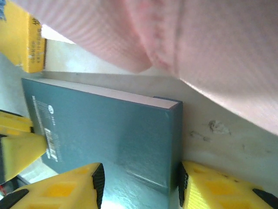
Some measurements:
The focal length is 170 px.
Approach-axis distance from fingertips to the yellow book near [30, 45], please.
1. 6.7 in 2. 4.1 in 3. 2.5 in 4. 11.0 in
3.
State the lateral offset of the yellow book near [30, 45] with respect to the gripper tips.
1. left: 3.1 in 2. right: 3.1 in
1.
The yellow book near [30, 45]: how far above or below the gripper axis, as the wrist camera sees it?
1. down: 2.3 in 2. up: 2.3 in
2.
